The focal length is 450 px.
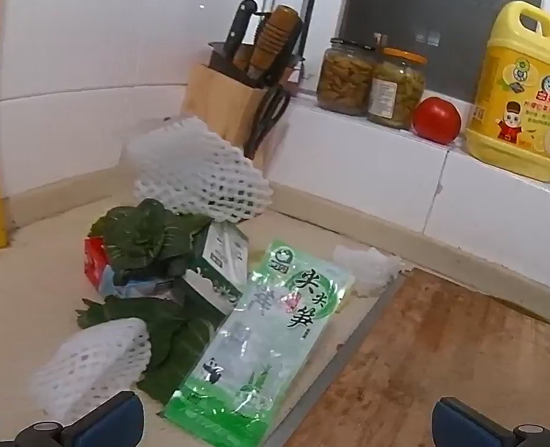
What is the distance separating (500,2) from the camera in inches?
23.30

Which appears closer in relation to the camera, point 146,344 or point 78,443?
point 78,443

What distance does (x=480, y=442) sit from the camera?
0.09 meters

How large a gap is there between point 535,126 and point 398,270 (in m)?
0.27

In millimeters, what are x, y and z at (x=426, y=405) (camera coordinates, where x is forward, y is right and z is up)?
(306, 116, -136)

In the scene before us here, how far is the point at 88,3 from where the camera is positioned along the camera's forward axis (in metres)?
0.52

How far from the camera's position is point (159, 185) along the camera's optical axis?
39.4cm

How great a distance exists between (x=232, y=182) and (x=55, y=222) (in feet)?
1.00

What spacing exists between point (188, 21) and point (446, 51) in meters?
0.42

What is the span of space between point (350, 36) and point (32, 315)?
0.65 meters

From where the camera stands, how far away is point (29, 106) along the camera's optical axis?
0.50 m

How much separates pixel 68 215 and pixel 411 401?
0.50 m

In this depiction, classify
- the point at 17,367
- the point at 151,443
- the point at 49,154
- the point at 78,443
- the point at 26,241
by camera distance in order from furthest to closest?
1. the point at 49,154
2. the point at 26,241
3. the point at 17,367
4. the point at 151,443
5. the point at 78,443

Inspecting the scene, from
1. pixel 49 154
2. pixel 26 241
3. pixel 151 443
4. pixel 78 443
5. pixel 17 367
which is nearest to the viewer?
pixel 78 443

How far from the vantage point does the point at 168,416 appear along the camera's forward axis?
284 millimetres

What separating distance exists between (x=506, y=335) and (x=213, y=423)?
12.74 inches

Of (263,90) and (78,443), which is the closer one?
(78,443)

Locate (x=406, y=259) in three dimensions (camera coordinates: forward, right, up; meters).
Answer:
(0.616, 0.186, -0.049)

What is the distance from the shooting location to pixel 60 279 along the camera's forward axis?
43.2 cm

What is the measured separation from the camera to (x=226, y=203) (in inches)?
16.06

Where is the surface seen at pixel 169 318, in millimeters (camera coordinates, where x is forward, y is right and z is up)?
(365, -90, -78)

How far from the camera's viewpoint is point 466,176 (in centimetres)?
56.1

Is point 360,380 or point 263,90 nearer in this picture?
point 360,380
